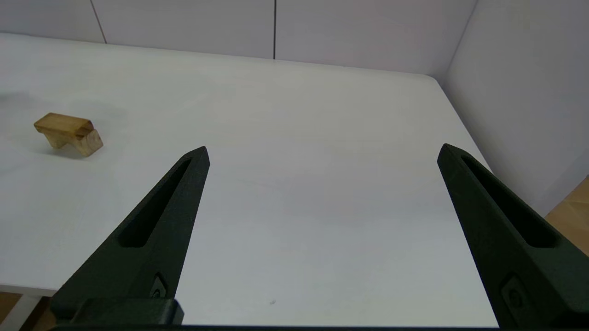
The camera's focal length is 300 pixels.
- Checking: how far is point x=423, y=236 from my camera right now (millimeters)?
- The distance between the lens and point x=423, y=236 is 327mm.
- What's the distance to point x=3, y=133 from the camera position (millimeters)?
- The z-distance from the camera to point x=3, y=133 is 416mm.
- Give me the range from the camera to point x=249, y=218. Report lengths in millimeters.
- Point x=249, y=218 appears at a camera distance of 331mm.
- Point x=162, y=207 and point x=375, y=216: which one is nearer to the camera?
- Of the two, point x=162, y=207 and point x=375, y=216, the one nearest the camera is point x=162, y=207.
- Point x=375, y=216 is how far from point x=423, y=236 (millimeters)?
- Between point x=423, y=236 and point x=375, y=216, the distance is 55mm.
- point x=209, y=85 or point x=514, y=24 nearer to camera
- Comparing point x=209, y=85 and point x=514, y=24, the smaller distance from the camera belongs to point x=514, y=24.
- Measure point x=162, y=207 to point x=209, y=85, straight line. Report lengths in millimeters.
- Straight-line distance, point x=162, y=207 to point x=209, y=85: 512mm.
